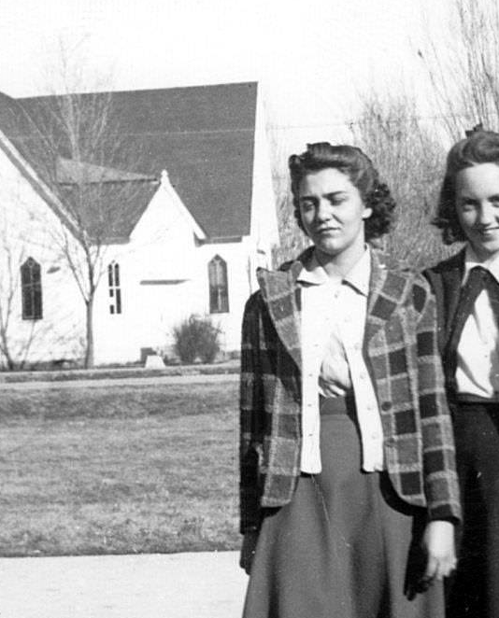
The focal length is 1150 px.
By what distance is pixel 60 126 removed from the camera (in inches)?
771

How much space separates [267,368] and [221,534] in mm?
4409

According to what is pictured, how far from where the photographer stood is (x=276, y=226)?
2987 cm

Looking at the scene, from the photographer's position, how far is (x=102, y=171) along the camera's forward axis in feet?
67.9

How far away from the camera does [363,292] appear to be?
9.49 ft

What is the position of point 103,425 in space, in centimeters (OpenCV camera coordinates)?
(-164, 131, 1288)

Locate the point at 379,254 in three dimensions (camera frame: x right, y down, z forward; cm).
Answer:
(37, -15, 324)

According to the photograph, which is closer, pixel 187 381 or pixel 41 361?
pixel 187 381

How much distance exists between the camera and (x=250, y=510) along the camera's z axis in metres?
2.86

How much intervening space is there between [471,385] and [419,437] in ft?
0.74

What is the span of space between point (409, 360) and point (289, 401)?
1.04ft

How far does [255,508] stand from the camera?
2.86 meters

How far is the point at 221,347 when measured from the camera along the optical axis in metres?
22.4

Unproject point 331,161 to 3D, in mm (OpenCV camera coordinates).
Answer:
(204, -366, 2881)

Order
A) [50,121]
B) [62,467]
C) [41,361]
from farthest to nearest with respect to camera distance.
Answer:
[41,361] → [50,121] → [62,467]

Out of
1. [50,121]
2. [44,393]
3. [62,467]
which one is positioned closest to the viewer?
[62,467]

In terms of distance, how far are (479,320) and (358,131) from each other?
17.1 metres

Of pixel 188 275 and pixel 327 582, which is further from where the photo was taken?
pixel 188 275

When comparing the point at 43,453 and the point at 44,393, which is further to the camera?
the point at 44,393

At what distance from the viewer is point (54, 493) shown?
30.1 ft

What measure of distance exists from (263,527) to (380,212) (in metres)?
0.88

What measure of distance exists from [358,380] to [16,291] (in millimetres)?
21631

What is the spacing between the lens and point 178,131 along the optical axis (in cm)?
2999
